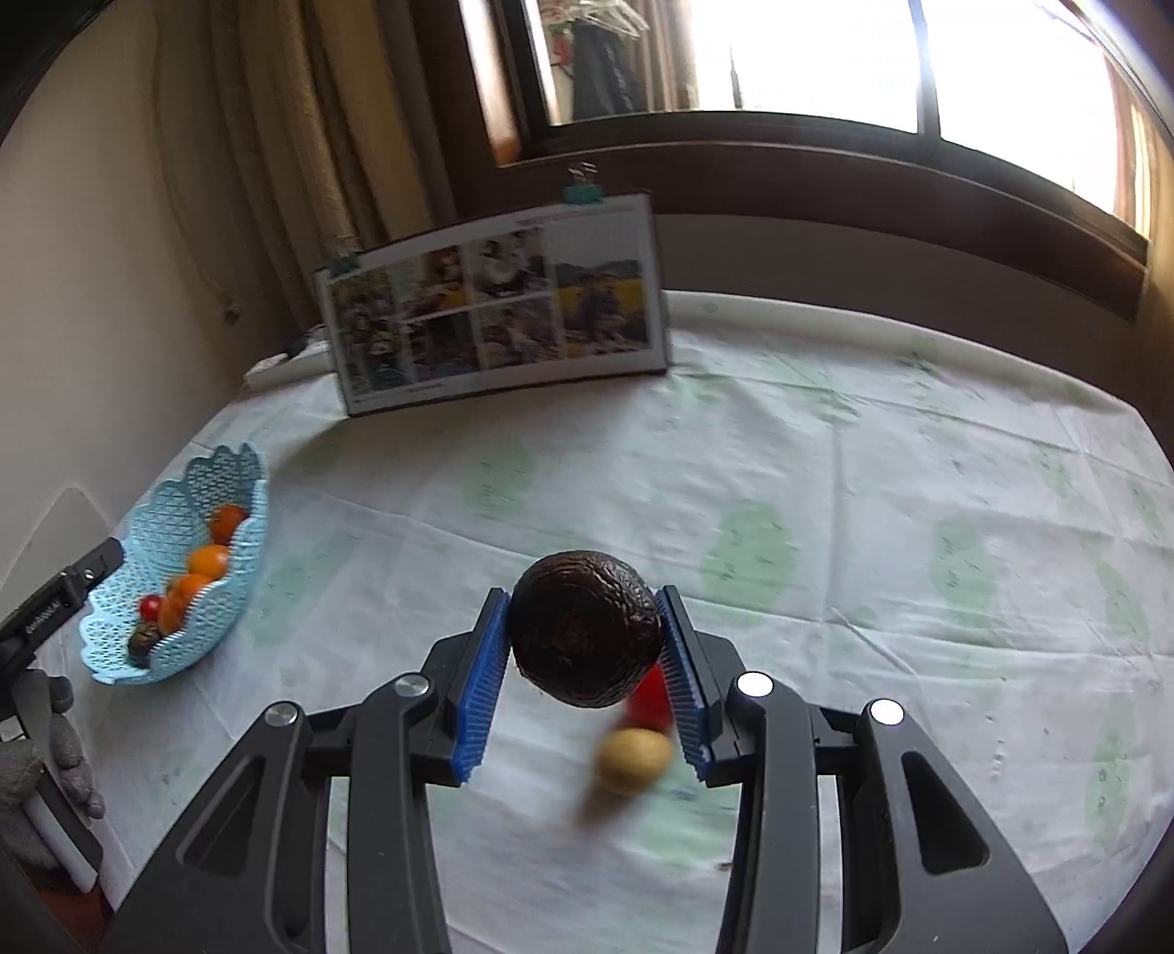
Suppose a person claims the small red fruit seen at [646, 704] is closer to the lens than the dark avocado. Is that person right or wrong? Wrong
Dragging both straight at the camera, does the dark avocado reach it before the small red fruit seen at [646, 704]? Yes
